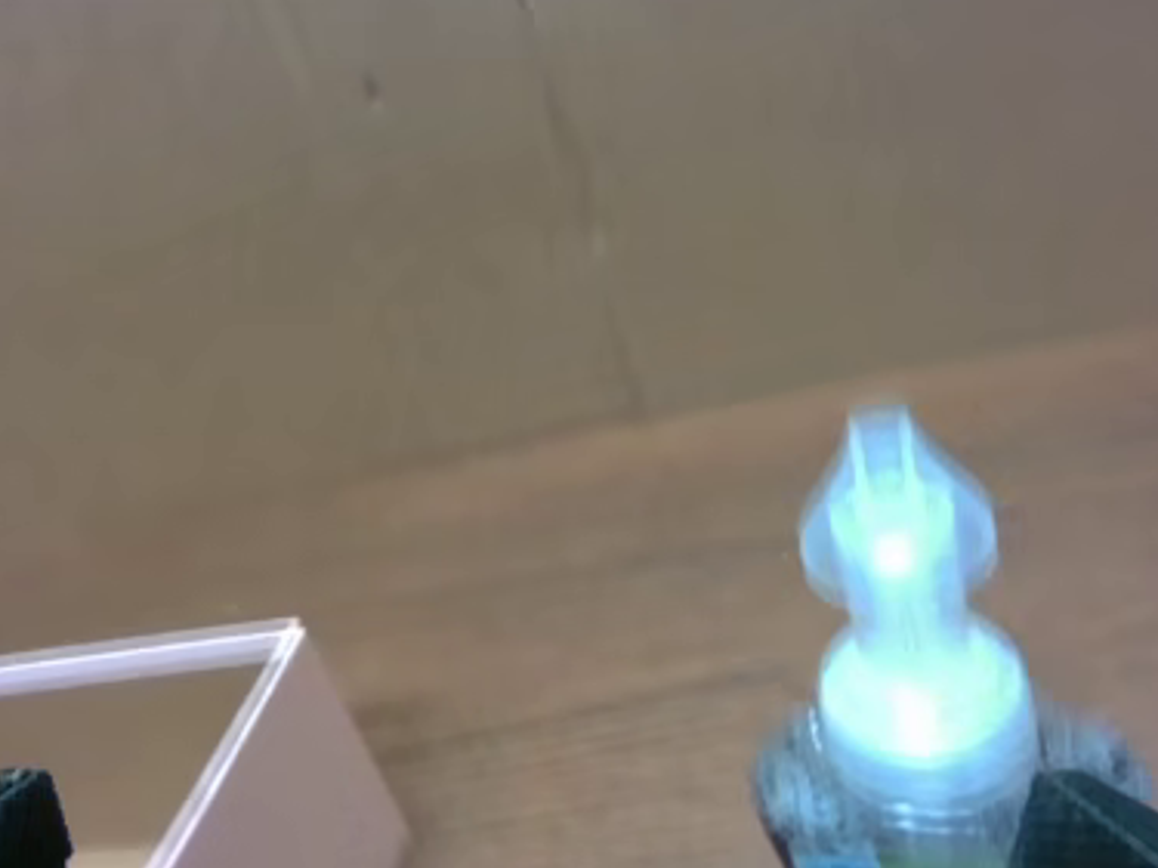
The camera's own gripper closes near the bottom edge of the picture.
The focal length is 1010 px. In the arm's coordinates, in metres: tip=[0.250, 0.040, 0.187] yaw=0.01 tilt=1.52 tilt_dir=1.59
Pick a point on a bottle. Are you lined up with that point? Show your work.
Bottle: at (893, 770)
Spot straight below the gripper: below the picture
Offset right in the picture ≈ 0.048 m
Offset up in the picture ≈ 0.076 m
Picture right, in the arm's axes = (cos(yaw), sin(yaw)) = (cos(0.01), sin(0.01)) = (1.000, 0.010)
Picture up, in the arm's axes = (-sin(yaw), cos(yaw)) = (-0.010, 1.000)
Move = offset right × picture right + offset up × picture up = 0.048 × (1.000, 0.010) + 0.076 × (-0.010, 1.000) = (0.047, 0.076) m
Target = tip + move = (0.250, 0.040) + (0.047, 0.076) = (0.297, 0.116) m
Length of the move = √(0.047² + 0.076²) = 0.089 m
Lined up (within 0.02 m)? 0.089 ≥ 0.02, so no
